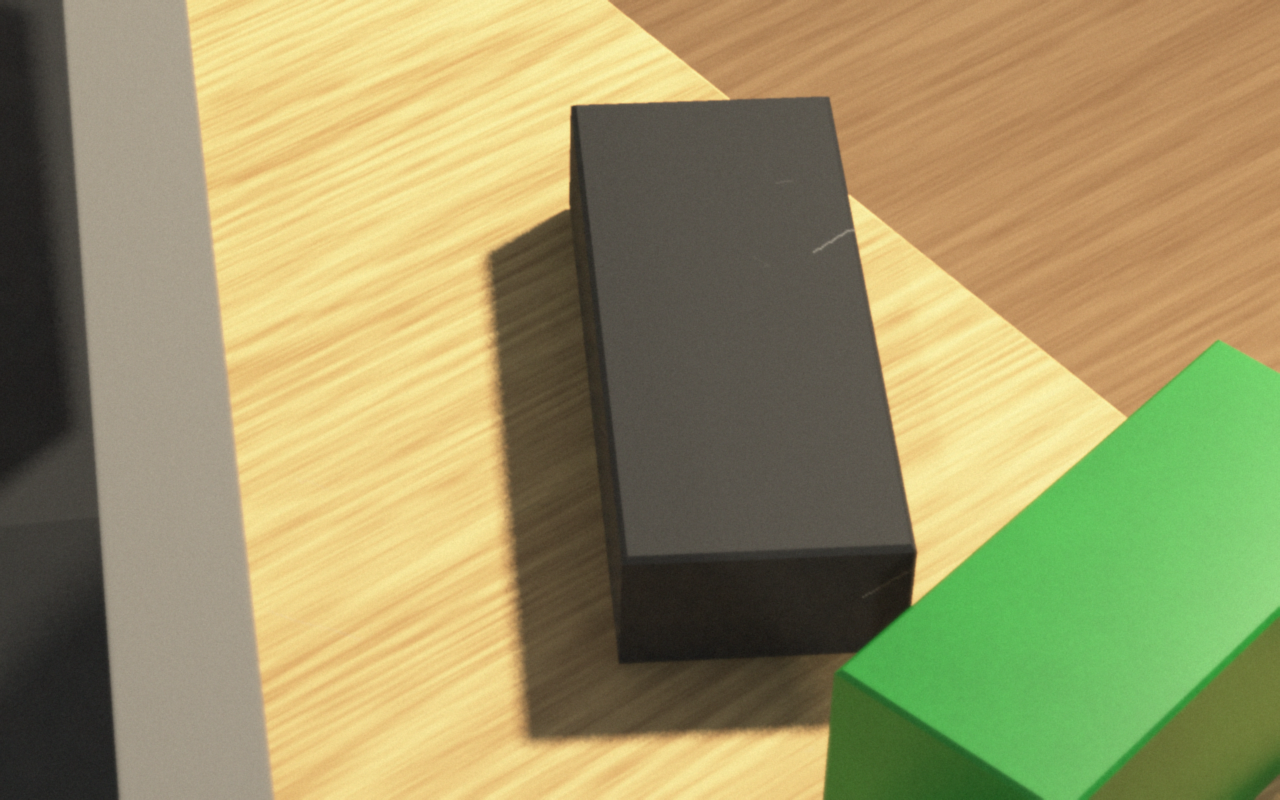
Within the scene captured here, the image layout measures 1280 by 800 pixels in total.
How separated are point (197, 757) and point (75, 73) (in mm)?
95

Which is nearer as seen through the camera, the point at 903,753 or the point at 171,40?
the point at 171,40

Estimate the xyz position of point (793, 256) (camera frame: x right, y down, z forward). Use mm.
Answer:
(21, -20, 515)

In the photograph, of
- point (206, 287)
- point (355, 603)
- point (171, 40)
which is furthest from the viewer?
point (355, 603)

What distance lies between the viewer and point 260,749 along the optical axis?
1.036ft

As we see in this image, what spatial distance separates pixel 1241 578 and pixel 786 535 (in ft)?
0.20

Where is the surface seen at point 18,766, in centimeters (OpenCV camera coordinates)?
(-7.9, 4.6, 46.7)

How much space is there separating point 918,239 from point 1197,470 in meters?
1.38

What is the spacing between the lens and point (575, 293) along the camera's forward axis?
539 millimetres

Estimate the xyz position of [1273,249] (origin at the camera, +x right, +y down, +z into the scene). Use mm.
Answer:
(316, -75, 1841)

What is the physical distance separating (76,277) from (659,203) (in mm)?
92

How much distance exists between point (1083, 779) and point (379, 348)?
5.80 inches

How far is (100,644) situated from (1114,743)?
137mm

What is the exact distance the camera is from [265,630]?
1.604 ft

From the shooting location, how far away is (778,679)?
485 millimetres

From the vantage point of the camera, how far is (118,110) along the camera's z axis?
37.8 cm

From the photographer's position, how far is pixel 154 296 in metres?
0.36

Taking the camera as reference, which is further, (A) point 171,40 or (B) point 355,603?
(B) point 355,603

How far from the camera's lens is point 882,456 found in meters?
0.49

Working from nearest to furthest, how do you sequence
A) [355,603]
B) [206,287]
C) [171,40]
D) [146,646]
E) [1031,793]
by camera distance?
[146,646]
[206,287]
[171,40]
[1031,793]
[355,603]

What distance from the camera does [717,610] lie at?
1.573 ft

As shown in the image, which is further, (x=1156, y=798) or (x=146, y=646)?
(x=1156, y=798)

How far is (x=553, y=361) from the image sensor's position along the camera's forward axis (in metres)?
0.53
